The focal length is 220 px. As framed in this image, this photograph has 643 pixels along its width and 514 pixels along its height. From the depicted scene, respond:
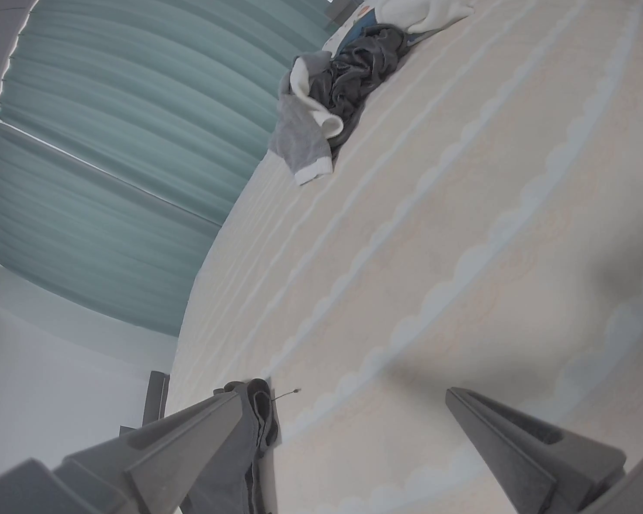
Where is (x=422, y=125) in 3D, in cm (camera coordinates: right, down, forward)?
(9.7, -13.2, 19.4)

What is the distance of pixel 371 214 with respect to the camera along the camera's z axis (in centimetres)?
19.9

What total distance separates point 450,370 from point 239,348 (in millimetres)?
313

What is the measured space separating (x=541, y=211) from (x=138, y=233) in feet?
7.21

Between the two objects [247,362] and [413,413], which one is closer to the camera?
[413,413]

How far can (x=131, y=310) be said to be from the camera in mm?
1964

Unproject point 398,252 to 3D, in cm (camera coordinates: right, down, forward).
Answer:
(5.5, -0.3, 15.4)

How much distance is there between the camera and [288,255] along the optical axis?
30.5 cm

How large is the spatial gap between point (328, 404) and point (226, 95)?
166.3 centimetres

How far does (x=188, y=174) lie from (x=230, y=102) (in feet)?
1.85

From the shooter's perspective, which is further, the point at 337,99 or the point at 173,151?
the point at 173,151

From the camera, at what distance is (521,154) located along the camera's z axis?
0.340 ft

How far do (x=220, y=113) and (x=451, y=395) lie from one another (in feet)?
5.57

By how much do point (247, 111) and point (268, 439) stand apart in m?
1.64

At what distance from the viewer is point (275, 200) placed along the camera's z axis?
0.49 meters

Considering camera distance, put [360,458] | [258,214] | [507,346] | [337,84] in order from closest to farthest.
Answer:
[507,346] → [360,458] → [337,84] → [258,214]

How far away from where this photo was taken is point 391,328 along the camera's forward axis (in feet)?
0.43

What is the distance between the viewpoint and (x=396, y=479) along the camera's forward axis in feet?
0.27

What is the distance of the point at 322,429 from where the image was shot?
136 mm

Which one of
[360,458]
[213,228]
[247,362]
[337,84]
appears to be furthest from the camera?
[213,228]

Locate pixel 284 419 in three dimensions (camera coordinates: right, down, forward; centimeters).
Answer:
(-3.6, 14.6, 17.3)

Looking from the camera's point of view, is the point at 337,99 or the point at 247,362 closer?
the point at 247,362

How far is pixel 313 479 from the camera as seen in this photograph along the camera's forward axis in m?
0.12
